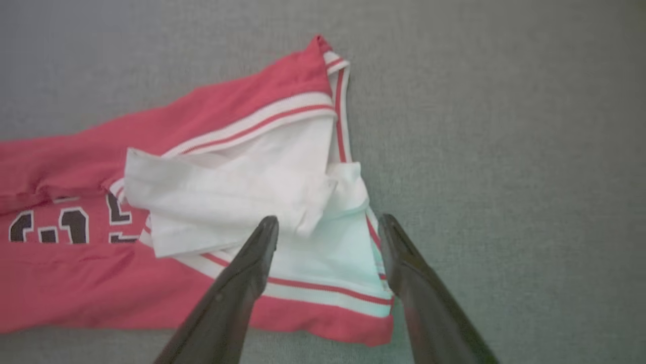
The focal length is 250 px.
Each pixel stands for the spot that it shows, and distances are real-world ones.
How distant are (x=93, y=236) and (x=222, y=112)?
13.3cm

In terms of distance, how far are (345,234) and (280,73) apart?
0.391 ft

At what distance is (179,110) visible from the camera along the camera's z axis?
0.566 feet

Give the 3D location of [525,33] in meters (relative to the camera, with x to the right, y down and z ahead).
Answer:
(0.160, -0.133, 0.187)

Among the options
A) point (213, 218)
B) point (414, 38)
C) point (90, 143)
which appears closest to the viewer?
point (213, 218)

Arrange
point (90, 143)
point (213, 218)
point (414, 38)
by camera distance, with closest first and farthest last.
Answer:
point (213, 218) < point (90, 143) < point (414, 38)

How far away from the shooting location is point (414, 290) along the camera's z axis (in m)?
0.073

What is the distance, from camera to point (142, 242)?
16.6 cm

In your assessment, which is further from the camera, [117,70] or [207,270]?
[117,70]

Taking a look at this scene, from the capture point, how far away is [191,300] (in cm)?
15.7

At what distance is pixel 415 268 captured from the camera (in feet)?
0.256

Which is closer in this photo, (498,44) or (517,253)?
(517,253)

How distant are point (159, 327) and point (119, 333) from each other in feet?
0.139

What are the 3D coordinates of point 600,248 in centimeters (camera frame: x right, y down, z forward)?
(17.8, 3.0, 15.1)

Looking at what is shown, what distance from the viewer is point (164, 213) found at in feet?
0.487

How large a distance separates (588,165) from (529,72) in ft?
0.257

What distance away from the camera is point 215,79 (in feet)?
0.638

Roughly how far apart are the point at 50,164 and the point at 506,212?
316 mm

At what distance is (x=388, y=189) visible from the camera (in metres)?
0.167

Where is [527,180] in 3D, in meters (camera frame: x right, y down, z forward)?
(0.136, -0.014, 0.162)

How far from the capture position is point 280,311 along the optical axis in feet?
0.501

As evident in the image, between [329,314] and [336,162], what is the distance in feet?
0.314

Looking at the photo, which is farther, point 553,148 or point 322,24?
point 322,24
